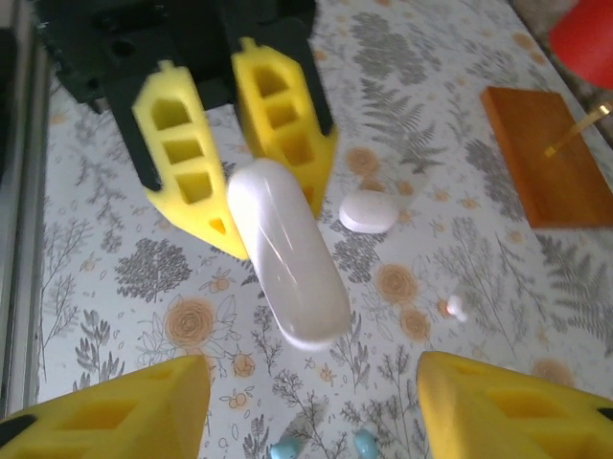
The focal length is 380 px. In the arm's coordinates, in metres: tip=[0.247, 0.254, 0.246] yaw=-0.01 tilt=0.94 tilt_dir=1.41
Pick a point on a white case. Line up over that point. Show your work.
White case: pixel (287, 253)
Where the gripper would land: (251, 410)
Offset right in the image ≈ -0.007 m (as if seen from straight overhead; perspective puts the point's pixel right of the landing spot)
Offset up in the image ≈ 0.031 m
Image right, in the arm's axes = (cos(yaw), sin(yaw)) = (cos(-0.01), sin(-0.01)) = (1.000, -0.010)
Image up, in the arm's axes = (-sin(yaw), cos(yaw)) = (0.010, 1.000)
Move = offset right * image right + offset up * image up = -0.007 * (1.000, -0.010) + 0.031 * (0.010, 1.000) = (-0.007, 0.031) m
New position = tip + move = (0.247, 0.254) + (-0.007, 0.031) = (0.240, 0.285) m
Length of the move = sqrt((-0.007)^2 + 0.031^2) = 0.032 m
Lined up before moving (within 0.02 m)? 0.032 >= 0.02, so no
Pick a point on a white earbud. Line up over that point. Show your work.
White earbud: pixel (454, 305)
Where the gripper would land: (251, 410)
Offset right in the image ≈ 0.185 m
Offset up in the image ≈ 0.089 m
Image right, in the arm's axes = (cos(yaw), sin(yaw)) = (cos(-0.01), sin(-0.01)) = (1.000, -0.010)
Image up, in the arm's axes = (-sin(yaw), cos(yaw)) = (0.010, 1.000)
Move = offset right * image right + offset up * image up = 0.185 * (1.000, -0.010) + 0.089 * (0.010, 1.000) = (0.186, 0.087) m
New position = tip + move = (0.247, 0.254) + (0.186, 0.087) = (0.433, 0.341) m
Length of the move = sqrt(0.186^2 + 0.087^2) = 0.205 m
Lined up before moving (within 0.02 m)? 0.205 >= 0.02, so no
